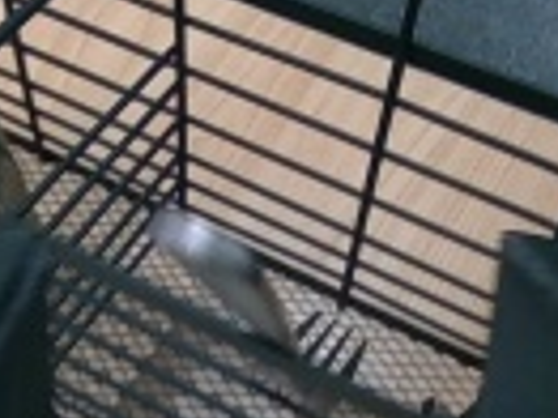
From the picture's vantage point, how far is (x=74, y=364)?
27.6 cm

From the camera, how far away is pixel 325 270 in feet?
1.01

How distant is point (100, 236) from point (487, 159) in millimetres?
145

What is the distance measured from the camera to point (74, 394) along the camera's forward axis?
0.28 m

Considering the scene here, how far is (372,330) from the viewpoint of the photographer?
300 mm

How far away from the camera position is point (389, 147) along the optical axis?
1.163ft

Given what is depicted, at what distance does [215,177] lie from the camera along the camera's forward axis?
336mm

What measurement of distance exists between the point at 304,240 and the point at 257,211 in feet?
0.09

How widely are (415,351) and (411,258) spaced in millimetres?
32

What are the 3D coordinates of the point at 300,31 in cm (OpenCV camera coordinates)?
(0.8, -7.1, 38.9)

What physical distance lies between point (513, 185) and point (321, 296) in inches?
3.48

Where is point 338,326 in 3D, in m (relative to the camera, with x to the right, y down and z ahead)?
(0.019, 0.038, 0.299)

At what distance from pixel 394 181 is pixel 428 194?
0.01 meters

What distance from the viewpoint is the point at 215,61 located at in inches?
14.82

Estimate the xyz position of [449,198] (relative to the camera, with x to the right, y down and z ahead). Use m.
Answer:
(0.060, -0.003, 0.338)

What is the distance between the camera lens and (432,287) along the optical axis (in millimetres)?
311

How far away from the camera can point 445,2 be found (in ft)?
4.74
